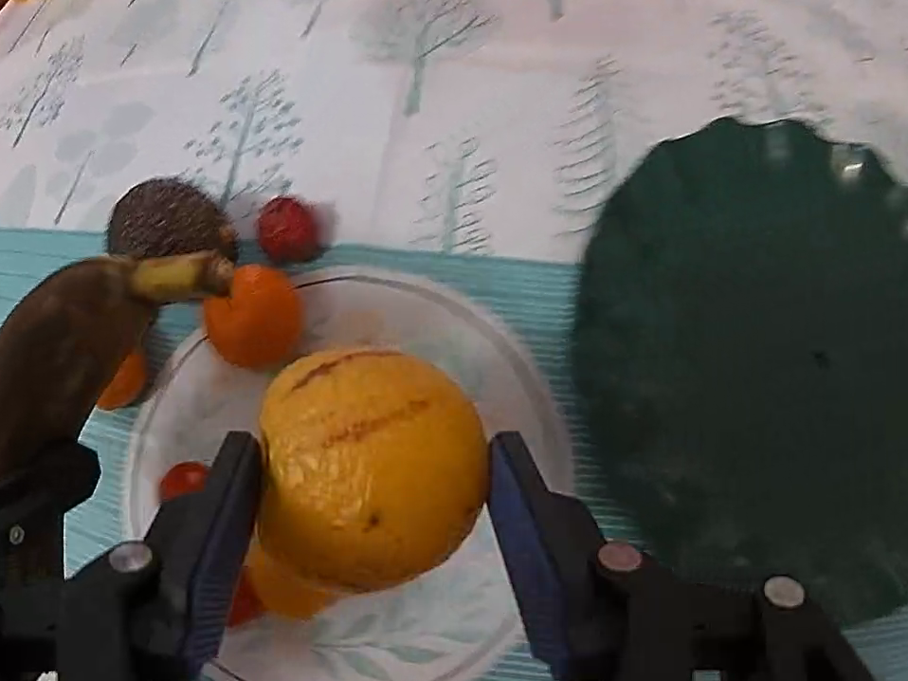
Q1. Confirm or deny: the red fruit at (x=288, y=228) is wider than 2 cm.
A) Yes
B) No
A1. A) Yes

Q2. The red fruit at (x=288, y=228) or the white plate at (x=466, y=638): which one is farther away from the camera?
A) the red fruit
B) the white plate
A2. A) the red fruit

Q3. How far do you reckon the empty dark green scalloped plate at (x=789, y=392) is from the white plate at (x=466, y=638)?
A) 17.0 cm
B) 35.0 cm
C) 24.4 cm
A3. A) 17.0 cm

